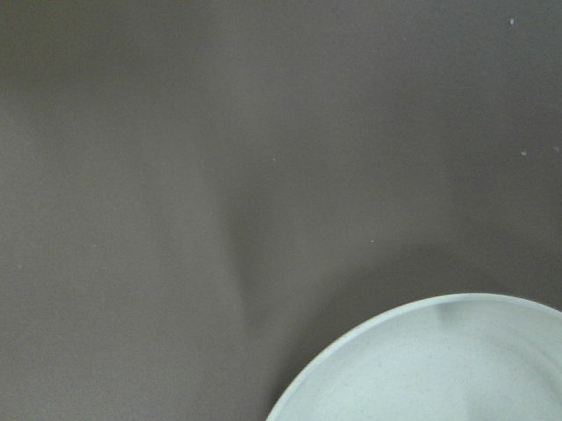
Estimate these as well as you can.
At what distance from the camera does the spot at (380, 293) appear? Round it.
Maybe 20 centimeters.
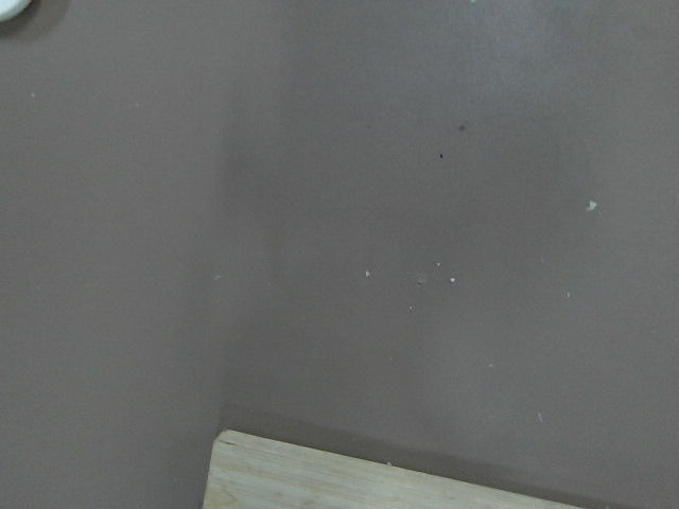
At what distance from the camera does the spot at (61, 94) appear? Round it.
Maybe 32 centimeters.
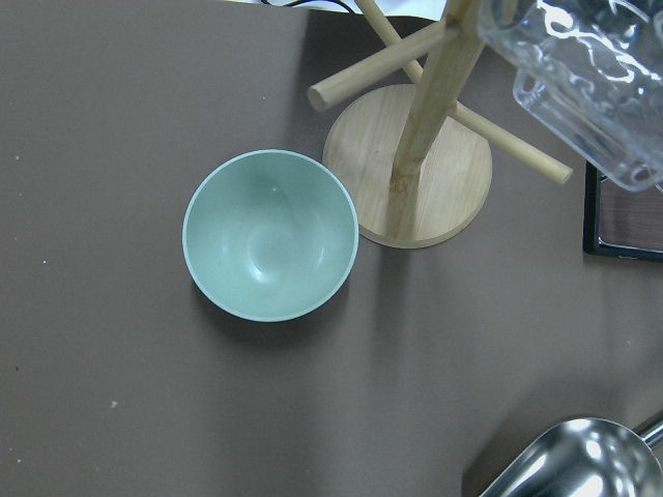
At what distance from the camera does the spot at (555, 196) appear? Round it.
Maybe 43 centimeters.
